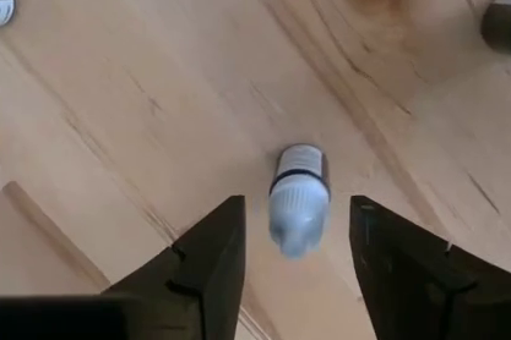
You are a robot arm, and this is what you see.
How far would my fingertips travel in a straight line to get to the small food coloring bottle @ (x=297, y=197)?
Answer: 0.4 cm
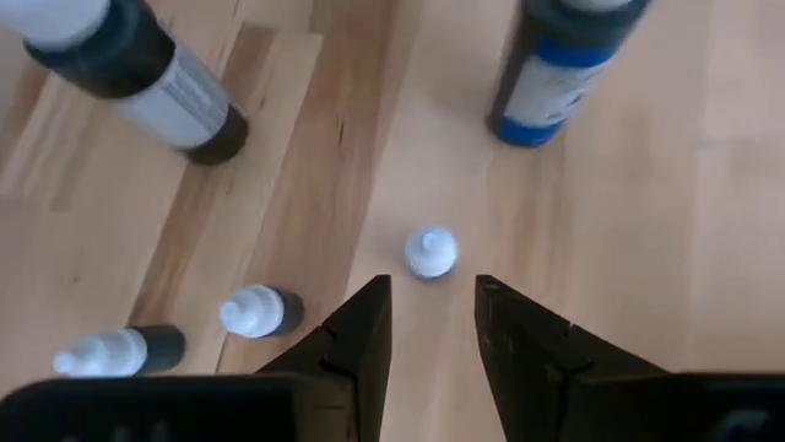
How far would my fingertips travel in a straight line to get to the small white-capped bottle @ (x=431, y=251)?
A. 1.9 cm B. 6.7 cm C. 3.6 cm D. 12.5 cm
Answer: A.
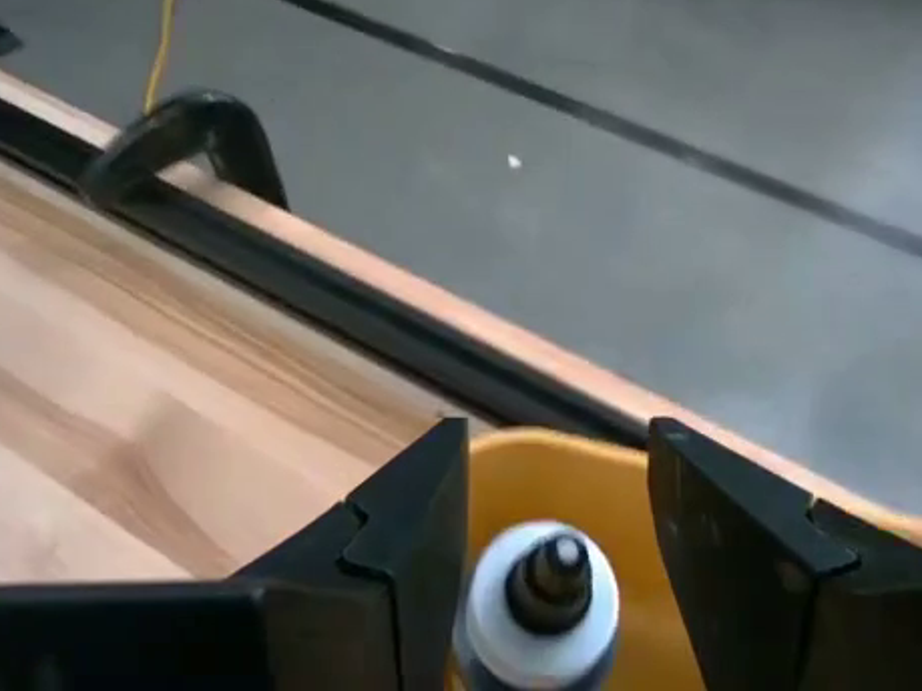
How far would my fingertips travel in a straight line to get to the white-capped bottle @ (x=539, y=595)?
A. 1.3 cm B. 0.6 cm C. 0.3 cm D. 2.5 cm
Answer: D.
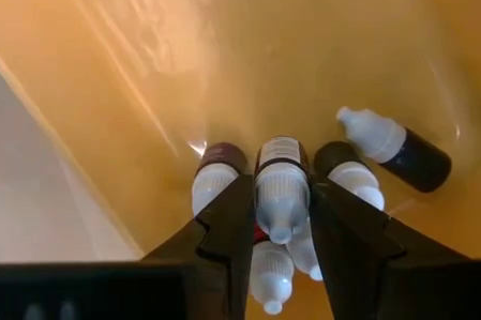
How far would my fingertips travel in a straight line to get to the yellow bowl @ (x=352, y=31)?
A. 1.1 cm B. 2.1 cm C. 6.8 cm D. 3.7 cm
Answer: C.
